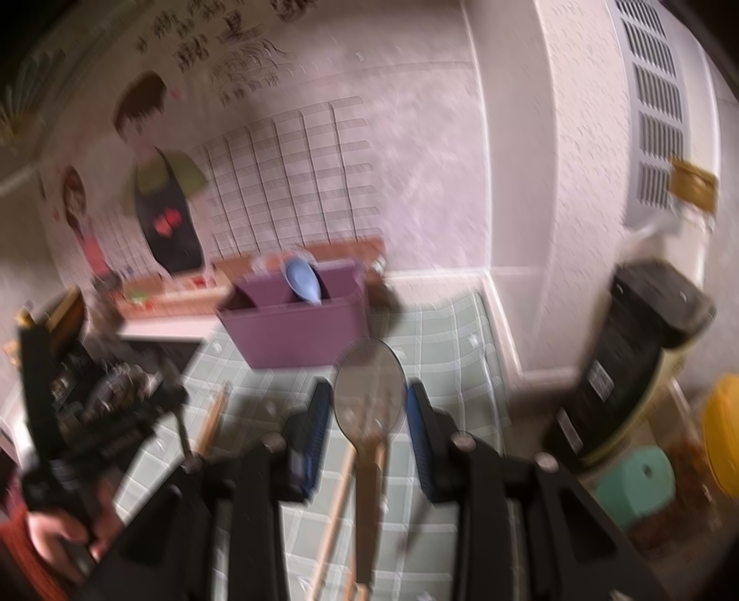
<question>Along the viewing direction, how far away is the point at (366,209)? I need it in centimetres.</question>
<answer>36.6 cm</answer>
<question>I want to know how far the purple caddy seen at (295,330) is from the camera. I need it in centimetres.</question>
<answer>32.6 cm</answer>
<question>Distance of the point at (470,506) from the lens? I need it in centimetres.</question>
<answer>5.0 cm</answer>
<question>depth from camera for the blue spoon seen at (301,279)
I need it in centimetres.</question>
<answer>35.7 cm</answer>
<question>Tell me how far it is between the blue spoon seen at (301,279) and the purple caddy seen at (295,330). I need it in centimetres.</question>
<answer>7.0 cm</answer>
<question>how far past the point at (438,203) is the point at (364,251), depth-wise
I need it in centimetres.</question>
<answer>6.0 cm</answer>
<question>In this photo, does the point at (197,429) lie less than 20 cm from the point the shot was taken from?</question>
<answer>No</answer>
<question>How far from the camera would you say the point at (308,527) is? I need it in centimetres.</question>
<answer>20.3 cm</answer>
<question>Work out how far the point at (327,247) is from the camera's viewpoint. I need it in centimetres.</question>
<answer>40.9 cm</answer>
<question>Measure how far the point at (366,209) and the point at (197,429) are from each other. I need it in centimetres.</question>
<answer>37.4 cm</answer>
